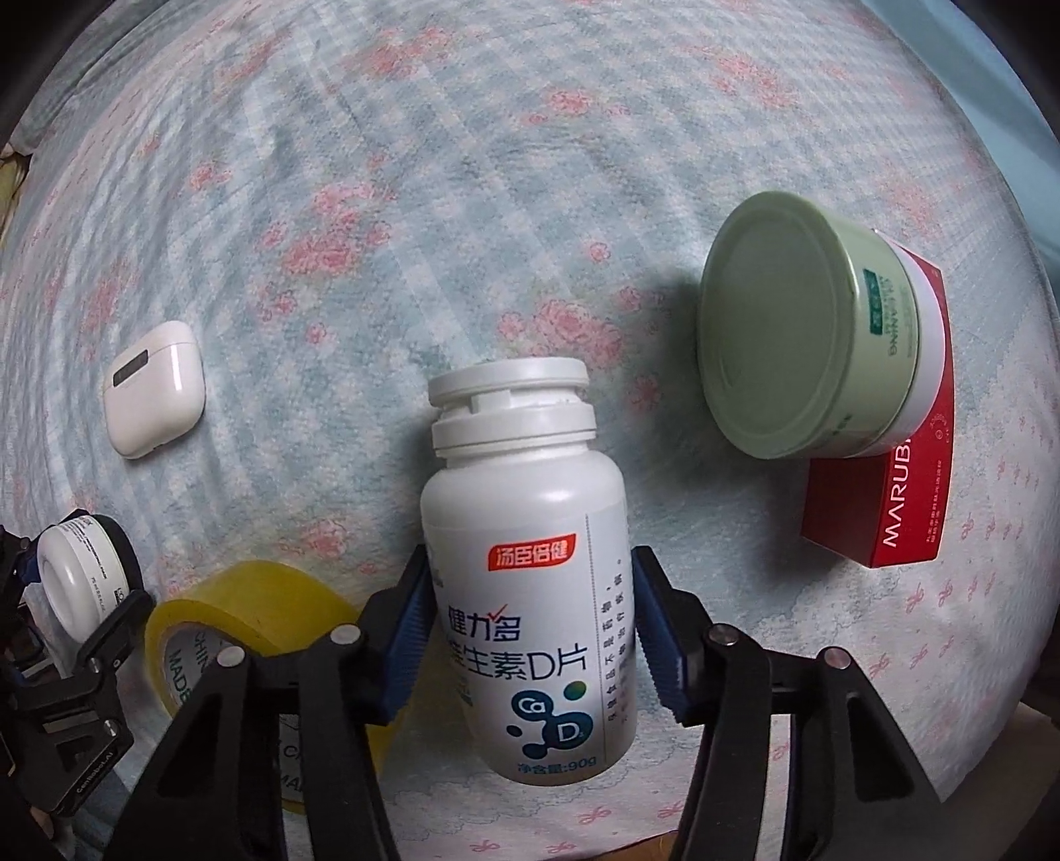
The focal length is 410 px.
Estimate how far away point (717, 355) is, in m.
0.105
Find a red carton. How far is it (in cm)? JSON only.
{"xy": [878, 509], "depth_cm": 8.4}
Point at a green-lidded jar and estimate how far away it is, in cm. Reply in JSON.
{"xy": [807, 306], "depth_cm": 6.6}
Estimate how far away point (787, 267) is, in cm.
7.0
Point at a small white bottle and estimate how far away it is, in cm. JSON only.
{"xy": [524, 509], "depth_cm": 7.5}
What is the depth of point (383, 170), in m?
0.107
